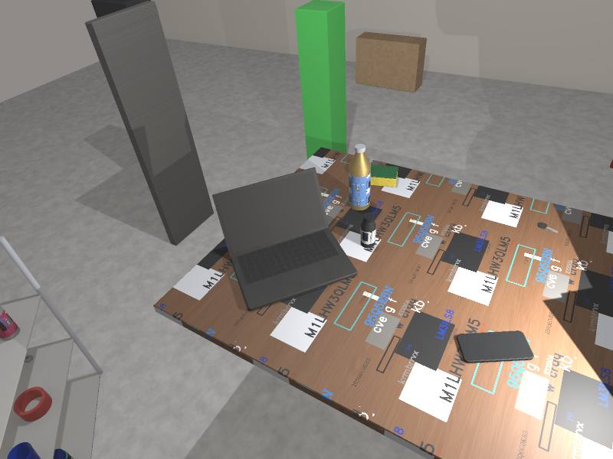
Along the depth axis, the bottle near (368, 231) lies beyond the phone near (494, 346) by 23.1 cm.
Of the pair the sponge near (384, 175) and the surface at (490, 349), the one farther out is the sponge near (384, 175).
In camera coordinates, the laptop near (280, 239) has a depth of 122.2 cm.
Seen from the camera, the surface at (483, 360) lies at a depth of 90.2 cm.
